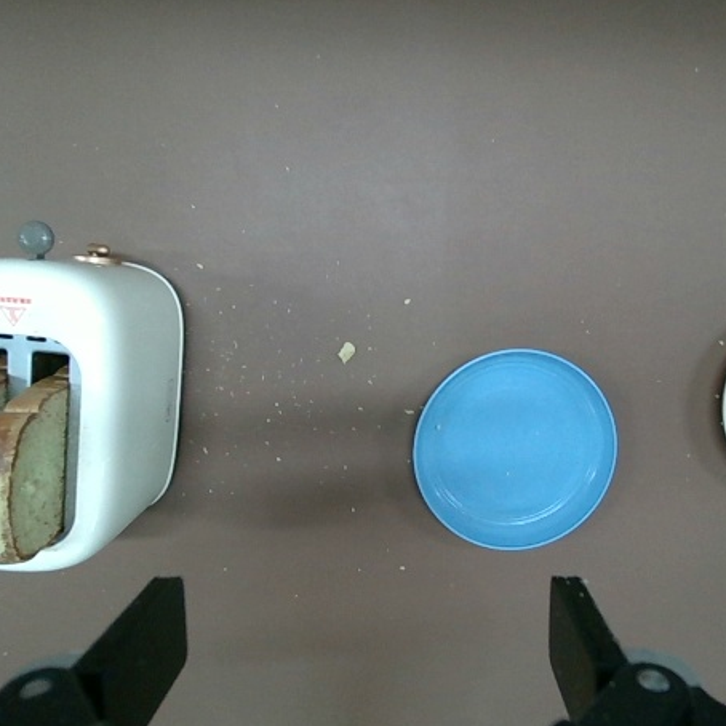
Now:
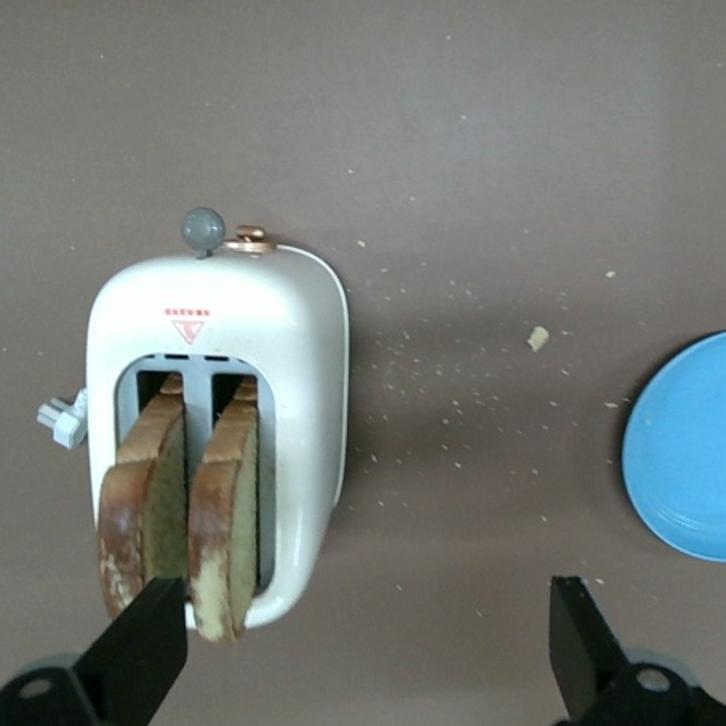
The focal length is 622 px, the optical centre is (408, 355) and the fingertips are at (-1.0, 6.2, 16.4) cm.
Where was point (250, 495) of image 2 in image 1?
[54, 450]
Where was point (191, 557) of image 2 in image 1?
out of view
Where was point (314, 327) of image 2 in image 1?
[122, 319]
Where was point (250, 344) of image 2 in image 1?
[63, 328]
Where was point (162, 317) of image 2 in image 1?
out of view
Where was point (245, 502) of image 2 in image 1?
[46, 453]
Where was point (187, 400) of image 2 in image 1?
[11, 372]
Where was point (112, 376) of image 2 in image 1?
out of view
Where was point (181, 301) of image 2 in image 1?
[8, 291]
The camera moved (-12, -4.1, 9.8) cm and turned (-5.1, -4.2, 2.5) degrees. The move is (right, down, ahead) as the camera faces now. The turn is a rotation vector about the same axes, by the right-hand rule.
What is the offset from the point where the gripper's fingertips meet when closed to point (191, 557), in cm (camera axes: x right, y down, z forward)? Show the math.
In image 1: out of view, so can't triangulate
Depth by eye ≈ 27.7 cm
Right of the camera ≈ -9.8 cm
Down from the camera ≈ 9.1 cm
From the fingertips = (right, down, depth) - fingertips = (-9.8, 9.1, 27.7) - (-1.0, 6.2, 16.4) = (-8.8, 2.9, 11.3) cm
Between the fingers? no
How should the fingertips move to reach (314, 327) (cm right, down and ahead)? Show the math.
In image 1: (122, 319)
Lens distortion: small
Corrected for the turn = (122, 319) rotated by (5.1, 4.2, -2.5) degrees = (171, 276)
Shift in x = 171 - 314 = -143 px
Pixels from centre = 171 - 408 = -237 px
Depth = (focal length · move right - pixels from centre · move ahead) / shift = (622 · (-12) - (-237) · 9.8) / (-143) = (-7464 - (-2322.6)) / (-143) = -5141.4 / (-143) = 36.0 cm
Right of the camera = (x - centre x) · depth / focal length = (314 - 408) · 36.0 / 622 = -5.4 cm
Down from the camera = (y - centre y) · depth / focal length = (327 - 355) · 36.0 / 622 = -1.6 cm
From the fingertips = (right, down, depth) - fingertips = (-5.4, -1.6, 36.0) - (-1.0, 6.2, 16.4) = (-4.4, -7.8, 19.6) cm
Between the fingers? no
